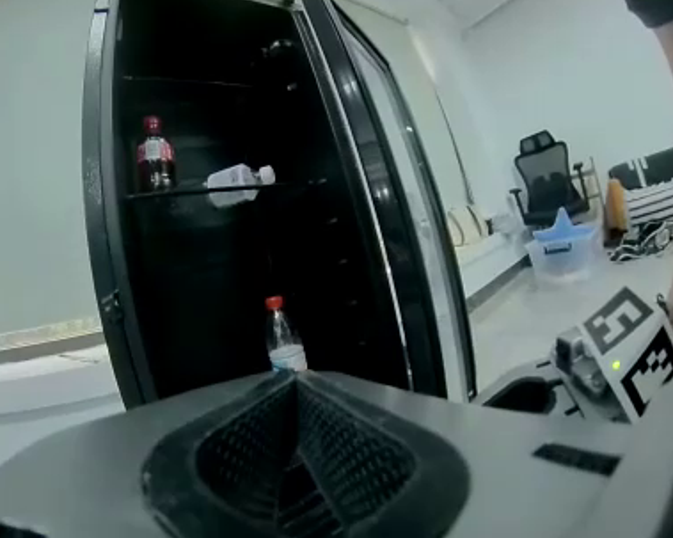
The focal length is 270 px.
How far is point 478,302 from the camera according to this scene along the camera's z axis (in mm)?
1736

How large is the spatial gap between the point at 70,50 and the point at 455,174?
2.86 meters

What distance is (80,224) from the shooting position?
28.42 inches

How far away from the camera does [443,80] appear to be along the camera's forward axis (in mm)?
2259

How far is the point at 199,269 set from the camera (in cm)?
52.9

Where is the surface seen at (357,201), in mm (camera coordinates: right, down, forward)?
(35, -104, 408)

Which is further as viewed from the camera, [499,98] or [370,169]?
[499,98]

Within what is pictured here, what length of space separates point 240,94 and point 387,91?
1.494 feet

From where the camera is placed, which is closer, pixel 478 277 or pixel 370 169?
pixel 370 169

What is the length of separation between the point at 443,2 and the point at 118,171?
4087mm

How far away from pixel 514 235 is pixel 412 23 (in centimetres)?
244.7

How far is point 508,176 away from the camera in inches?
95.95

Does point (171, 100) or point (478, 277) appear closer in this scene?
point (171, 100)

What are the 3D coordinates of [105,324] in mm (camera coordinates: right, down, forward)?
(-218, 61, 200)

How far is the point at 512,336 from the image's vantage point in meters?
1.29

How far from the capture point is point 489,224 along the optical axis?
203.1 cm

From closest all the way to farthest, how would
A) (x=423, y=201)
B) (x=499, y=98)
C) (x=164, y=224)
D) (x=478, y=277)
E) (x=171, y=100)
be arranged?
(x=171, y=100) → (x=164, y=224) → (x=423, y=201) → (x=478, y=277) → (x=499, y=98)

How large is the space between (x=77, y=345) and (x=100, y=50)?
1.04 meters

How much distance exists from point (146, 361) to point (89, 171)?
8.08 inches

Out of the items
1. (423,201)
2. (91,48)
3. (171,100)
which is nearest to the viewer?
(91,48)

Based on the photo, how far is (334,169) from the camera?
1.412 feet

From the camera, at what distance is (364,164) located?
15.43 inches

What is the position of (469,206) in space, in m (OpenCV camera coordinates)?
(0.981, -0.430, 1.864)
